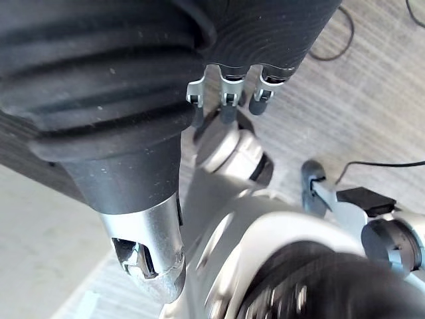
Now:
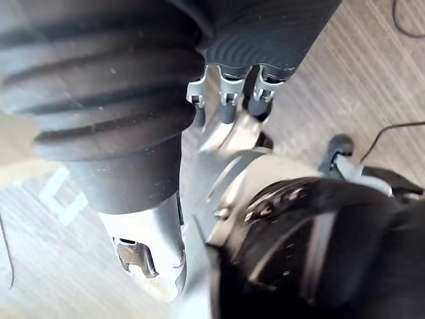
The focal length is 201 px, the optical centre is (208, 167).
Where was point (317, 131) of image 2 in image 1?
[285, 163]
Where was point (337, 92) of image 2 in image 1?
[287, 126]
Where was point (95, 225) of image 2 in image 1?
out of view
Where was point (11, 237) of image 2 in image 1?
out of view
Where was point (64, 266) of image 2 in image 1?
out of view
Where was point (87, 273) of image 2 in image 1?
out of view
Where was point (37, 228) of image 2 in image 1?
out of view
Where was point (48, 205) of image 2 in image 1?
out of view
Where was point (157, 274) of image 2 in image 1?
on the gripper
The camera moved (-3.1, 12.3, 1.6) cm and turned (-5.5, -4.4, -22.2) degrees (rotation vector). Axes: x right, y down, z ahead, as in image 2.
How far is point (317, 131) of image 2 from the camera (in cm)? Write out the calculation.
Match in image 1: (285, 163)
Lens distortion: small
Corrected for the turn = (285, 163) rotated by (5.5, 4.4, 22.2) degrees = (302, 177)
Parallax in y = 177 - 131 = 46 px
Pixels from centre = 177 - 167 = 10 px
Depth = (focal length * move down - pixels from centre * move ahead) / parallax = (201 * 12.3 - 10 * 1.6) / 46 = (2472.3 - 16) / 46 = 2456.3 / 46 = 53.4 cm
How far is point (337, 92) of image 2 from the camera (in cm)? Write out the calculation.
Match in image 1: (287, 126)
Lens distortion: small
Corrected for the turn = (287, 126) rotated by (5.5, 4.4, 22.2) degrees = (321, 142)
Parallax in y = 142 - 92 = 50 px
Pixels from centre = 142 - 167 = -25 px
Depth = (focal length * move down - pixels from centre * move ahead) / parallax = (201 * 12.3 - (-25) * 1.6) / 50 = (2472.3 - (-40)) / 50 = 2512.3 / 50 = 50.2 cm
